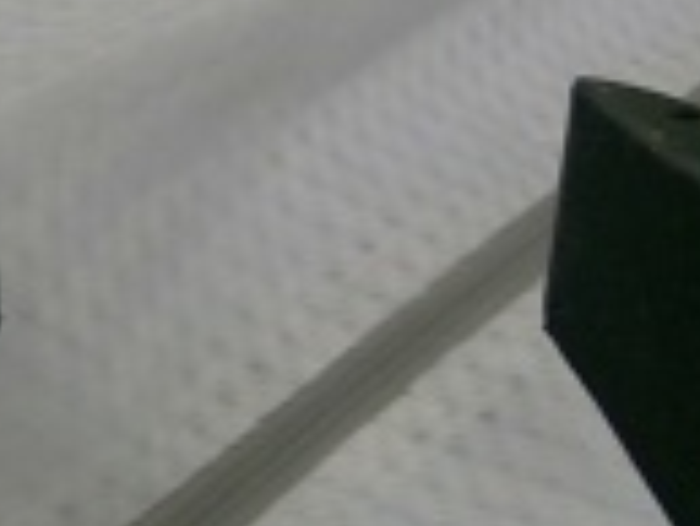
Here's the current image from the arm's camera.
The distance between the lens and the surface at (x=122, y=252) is one hundred eighty-four millimetres.
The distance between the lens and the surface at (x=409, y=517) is one hundred eighty-four millimetres.
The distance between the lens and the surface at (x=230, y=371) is one hundred eighty-two millimetres.
